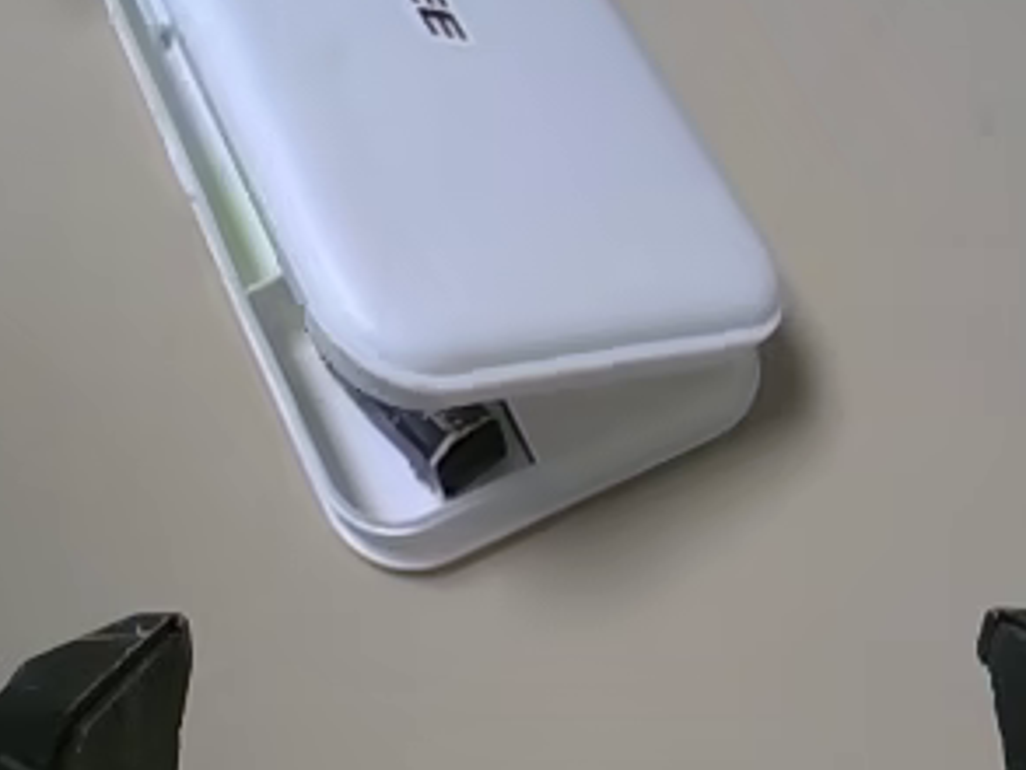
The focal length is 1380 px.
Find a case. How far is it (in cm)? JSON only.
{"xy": [432, 92], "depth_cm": 24.1}
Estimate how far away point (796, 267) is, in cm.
26.9
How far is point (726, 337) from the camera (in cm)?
23.8
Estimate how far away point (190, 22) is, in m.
0.236
